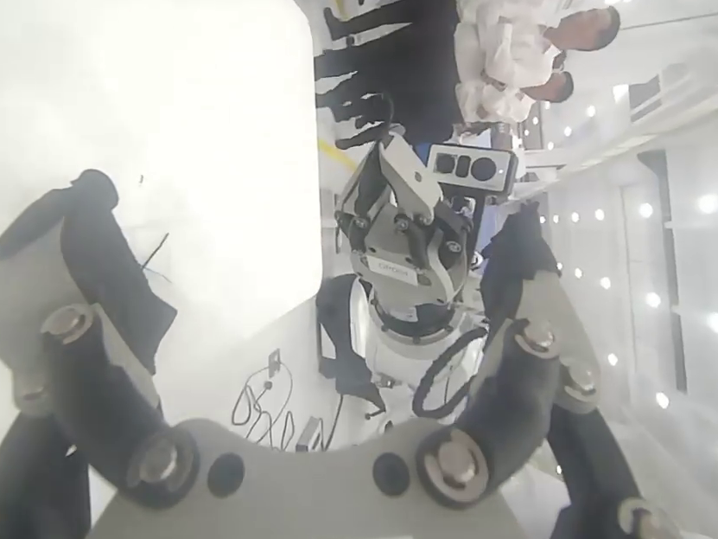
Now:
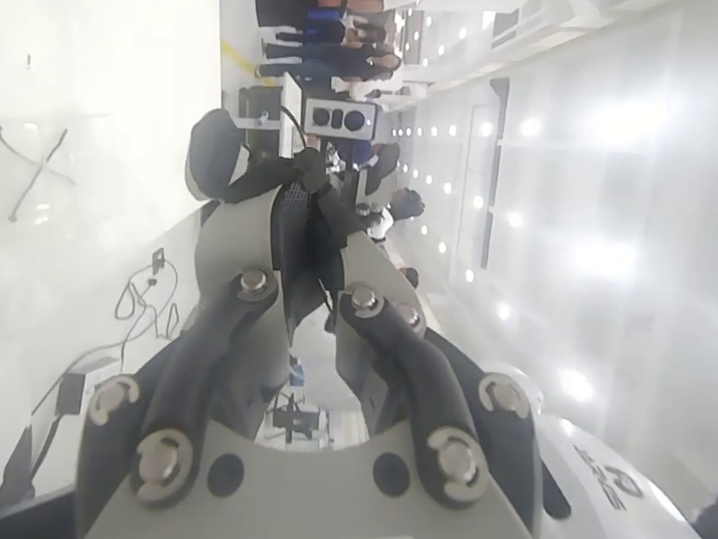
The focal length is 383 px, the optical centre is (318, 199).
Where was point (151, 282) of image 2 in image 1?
[267, 385]
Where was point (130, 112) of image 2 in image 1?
[230, 215]
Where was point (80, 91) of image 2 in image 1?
[185, 200]
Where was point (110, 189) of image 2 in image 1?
[206, 286]
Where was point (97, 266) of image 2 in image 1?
[189, 361]
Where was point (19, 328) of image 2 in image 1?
hidden
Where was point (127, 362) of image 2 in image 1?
hidden
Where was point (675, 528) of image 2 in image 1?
out of view
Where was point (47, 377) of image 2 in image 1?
hidden
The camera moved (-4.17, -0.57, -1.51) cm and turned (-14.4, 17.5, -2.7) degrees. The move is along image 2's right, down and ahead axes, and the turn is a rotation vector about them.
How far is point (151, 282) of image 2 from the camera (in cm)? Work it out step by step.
Match in image 1: (267, 385)
Lens distortion: small
Corrected for the turn = (267, 385) rotated by (14.4, -17.5, 2.7) degrees = (142, 282)
Parallax in x = 142 - 151 = -9 px, too small to triangulate
Estimated depth: about 191.9 cm
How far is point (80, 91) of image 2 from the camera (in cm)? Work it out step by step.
Match in image 1: (185, 200)
Lens distortion: small
Corrected for the turn = (185, 200) rotated by (14.4, -17.5, 2.7) degrees = (26, 81)
Parallax in x = 26 - 80 = -54 px
Pixels from centre = 26 - 318 = -292 px
Depth = (focal length * move right - pixels from centre * move ahead) / parallax = (383 * (-4.17) - (-292) * (-1.51)) / (-54) = (-1597.11 - 440.92) / (-54) = -2038.03 / (-54) = 37.7 cm
